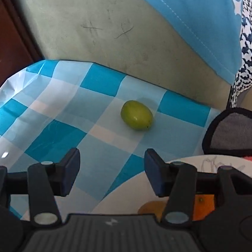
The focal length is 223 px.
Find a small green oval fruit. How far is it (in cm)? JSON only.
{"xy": [137, 118], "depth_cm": 22.2}
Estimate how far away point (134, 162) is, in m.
0.207
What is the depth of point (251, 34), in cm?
24.4
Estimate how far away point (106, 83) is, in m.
0.283
